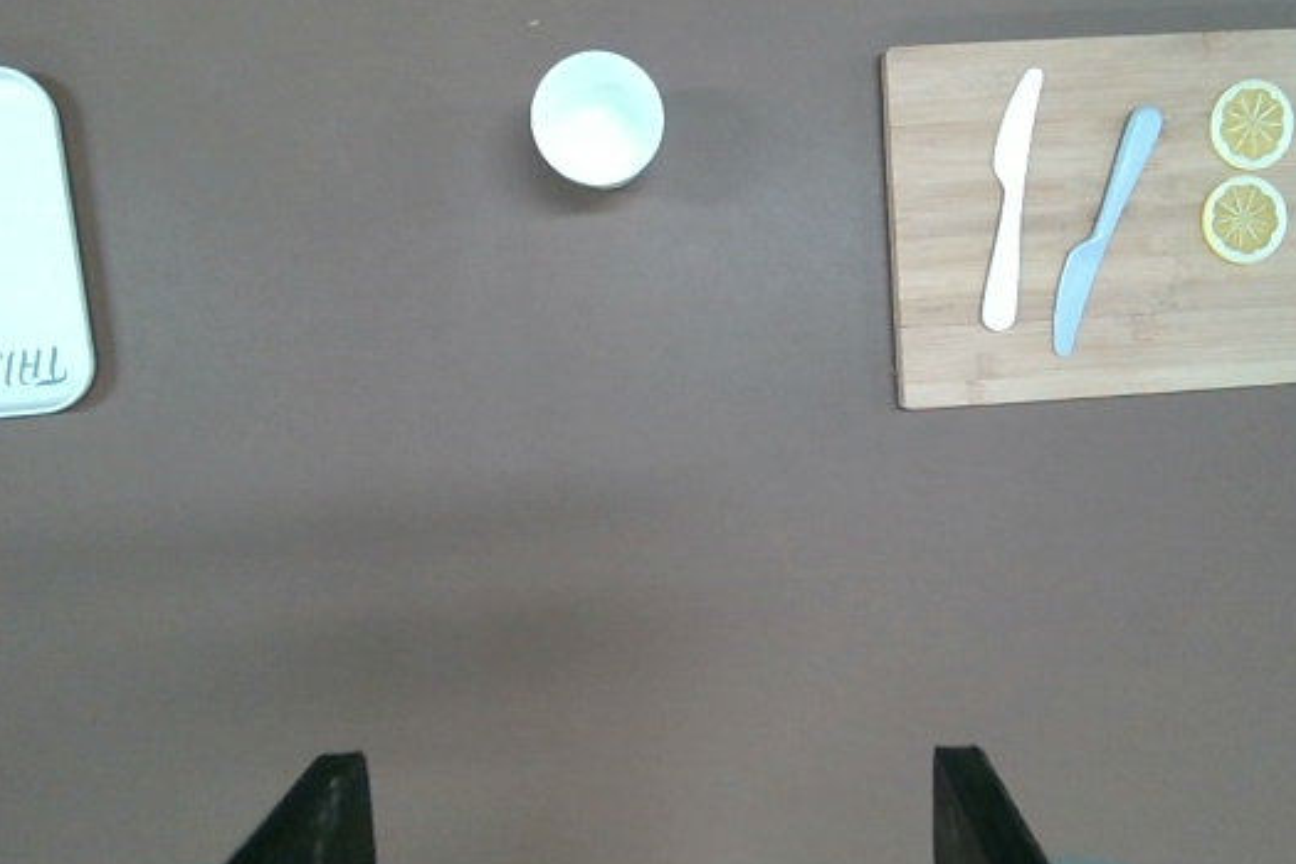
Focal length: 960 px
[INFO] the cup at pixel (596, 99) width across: 3 in.
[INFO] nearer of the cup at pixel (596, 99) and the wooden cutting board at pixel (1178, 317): The cup.
